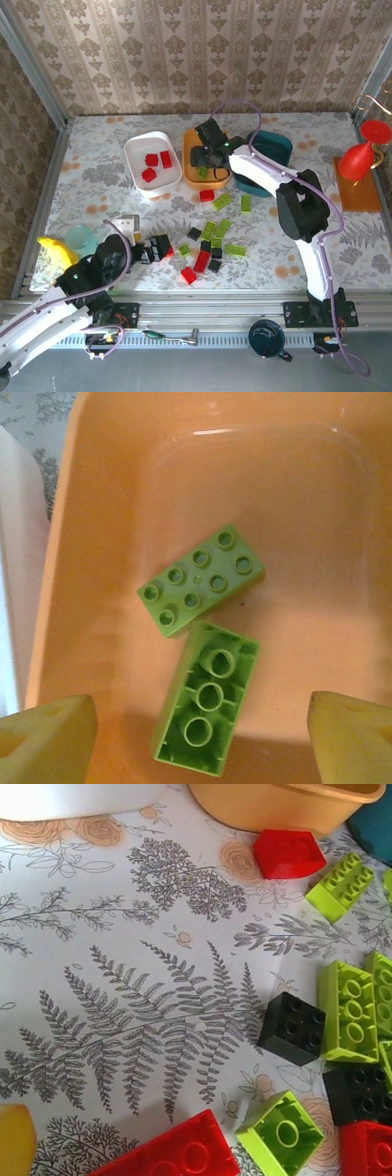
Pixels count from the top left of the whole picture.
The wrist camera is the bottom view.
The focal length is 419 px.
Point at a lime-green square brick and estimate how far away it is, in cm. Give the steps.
Pixel: (282, 1134)
Edge pixels: (253, 1160), (310, 1117)
Apparent size = √((310 - 253)² + (1160 - 1117)²) = 71 px
Real size ≈ 3.7 cm
Depth = focal length · real size / apparent size = 419 · 3.7 / 71 = 21.8 cm
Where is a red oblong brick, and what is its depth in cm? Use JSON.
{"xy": [159, 1174], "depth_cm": 17.5}
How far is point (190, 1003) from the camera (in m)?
0.242
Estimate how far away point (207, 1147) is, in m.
0.188
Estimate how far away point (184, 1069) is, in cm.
22.2
